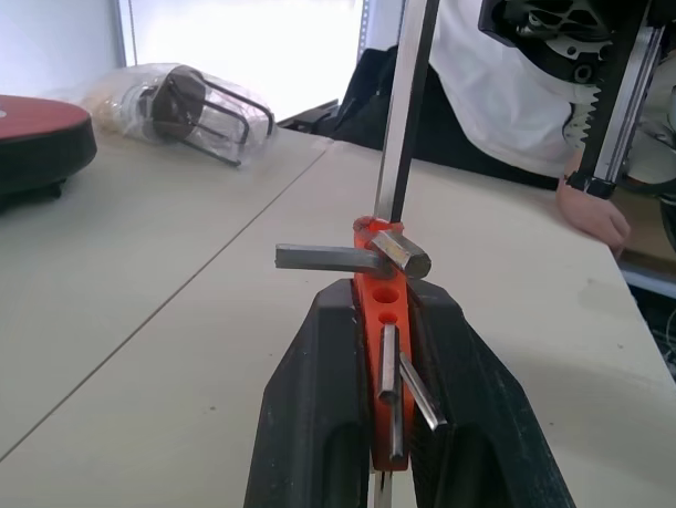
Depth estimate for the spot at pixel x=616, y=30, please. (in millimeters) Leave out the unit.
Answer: 117
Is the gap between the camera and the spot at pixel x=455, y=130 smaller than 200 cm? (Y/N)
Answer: Y
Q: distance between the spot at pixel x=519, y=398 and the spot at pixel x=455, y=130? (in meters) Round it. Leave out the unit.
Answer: 0.68
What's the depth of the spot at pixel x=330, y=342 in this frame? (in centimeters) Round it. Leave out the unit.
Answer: 7
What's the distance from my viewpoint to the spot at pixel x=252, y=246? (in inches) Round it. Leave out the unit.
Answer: 15
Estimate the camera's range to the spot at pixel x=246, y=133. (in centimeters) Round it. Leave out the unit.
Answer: 52
